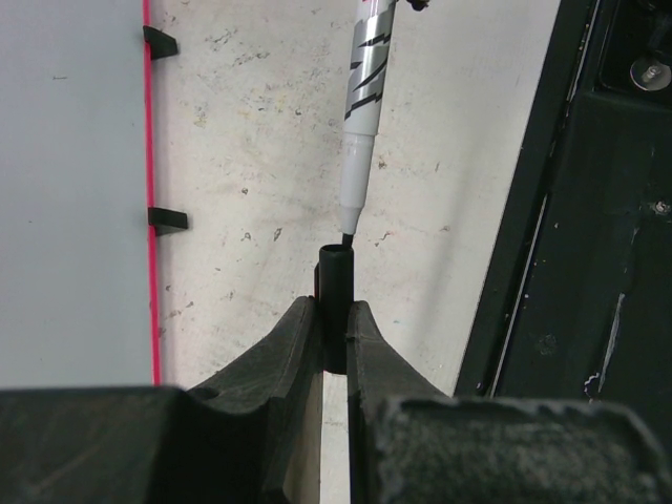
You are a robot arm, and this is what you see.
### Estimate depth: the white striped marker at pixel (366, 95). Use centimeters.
12.1 cm

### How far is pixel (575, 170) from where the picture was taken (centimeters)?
33.5 cm

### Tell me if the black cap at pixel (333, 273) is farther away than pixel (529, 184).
no

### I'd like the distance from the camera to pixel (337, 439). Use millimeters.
45 mm

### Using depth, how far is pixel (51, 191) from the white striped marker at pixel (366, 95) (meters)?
0.242 m

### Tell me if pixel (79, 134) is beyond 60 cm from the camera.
no

